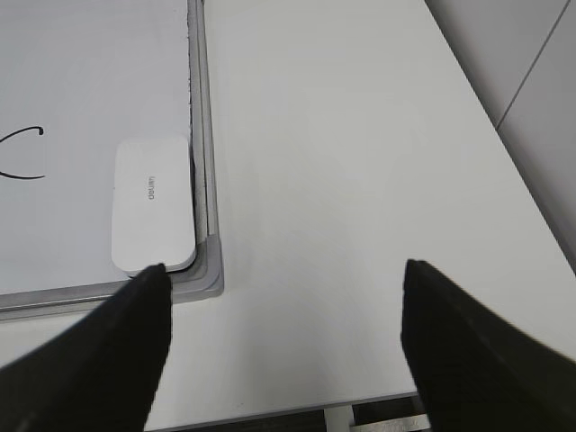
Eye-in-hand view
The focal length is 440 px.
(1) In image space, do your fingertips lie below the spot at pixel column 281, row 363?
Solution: no
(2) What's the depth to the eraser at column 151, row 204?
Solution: around 35.7 centimetres
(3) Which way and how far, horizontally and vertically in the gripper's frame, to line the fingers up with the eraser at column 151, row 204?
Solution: 10.4 centimetres to the left / 7.8 centimetres down
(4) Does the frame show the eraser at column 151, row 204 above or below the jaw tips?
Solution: above
